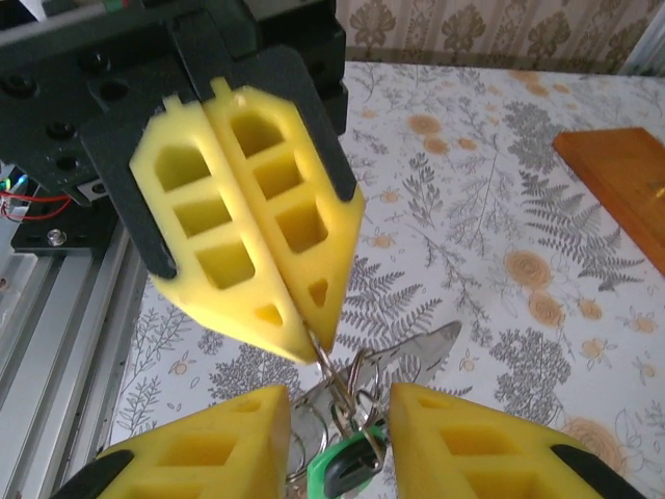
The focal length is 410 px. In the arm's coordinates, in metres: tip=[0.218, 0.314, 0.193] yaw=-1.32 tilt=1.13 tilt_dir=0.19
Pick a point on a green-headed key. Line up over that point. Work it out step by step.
Green-headed key: at (348, 470)
Going straight down, the gripper lands: below the image
Gap right in the image ≈ 0.005 m
Gap up in the image ≈ -0.009 m, after correcting for the viewing angle (in raw pixels, the point is above the landing spot)
Image right, in the arm's axes = (cos(yaw), sin(yaw)) = (cos(-1.32), sin(-1.32)) = (0.248, -0.969)
Image up, in the arm's axes = (-sin(yaw), cos(yaw)) = (0.969, 0.248)
Move = gap right · image right + gap up · image up = 0.005 · (0.248, -0.969) + (-0.009) · (0.969, 0.248) = (-0.007, -0.007) m
New position = tip + move = (0.218, 0.314) + (-0.007, -0.007) = (0.211, 0.307) m
Length of the move = √((-0.007)² + (-0.007)²) = 0.010 m
Lined up before moving (within 0.02 m)? 0.010 < 0.02, so yes
